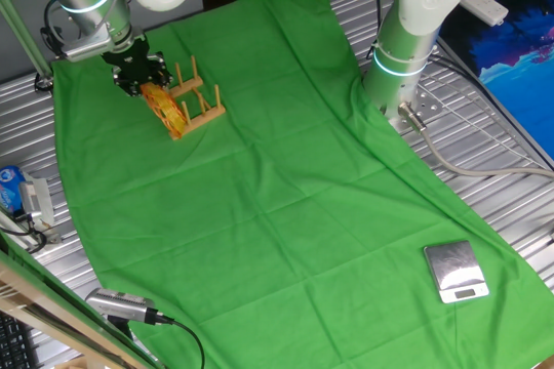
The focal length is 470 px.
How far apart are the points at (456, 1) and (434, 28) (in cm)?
7.4
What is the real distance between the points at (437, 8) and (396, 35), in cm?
10.5
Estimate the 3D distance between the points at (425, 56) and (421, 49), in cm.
4.1
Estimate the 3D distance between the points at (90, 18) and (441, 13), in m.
0.650
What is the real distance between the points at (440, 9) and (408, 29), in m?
0.073
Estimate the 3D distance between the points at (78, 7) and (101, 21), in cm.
4.4
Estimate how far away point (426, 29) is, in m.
0.959
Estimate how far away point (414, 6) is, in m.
0.902
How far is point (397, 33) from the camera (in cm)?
98.6
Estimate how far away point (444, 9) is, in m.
0.912
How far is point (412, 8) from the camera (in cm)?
90.8
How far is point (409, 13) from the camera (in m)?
0.922
